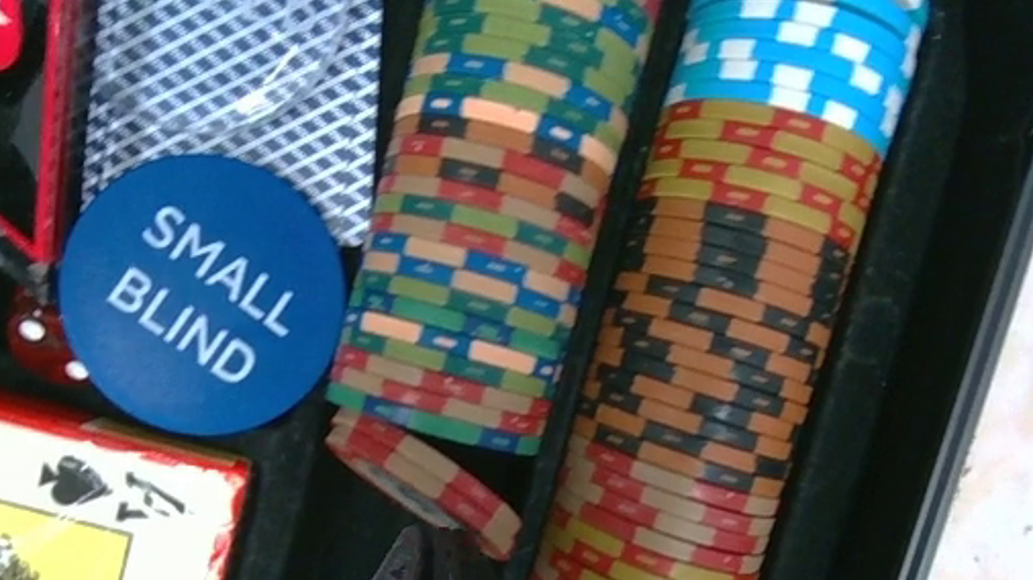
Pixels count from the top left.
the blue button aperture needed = 48 mm
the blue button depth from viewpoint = 152 mm
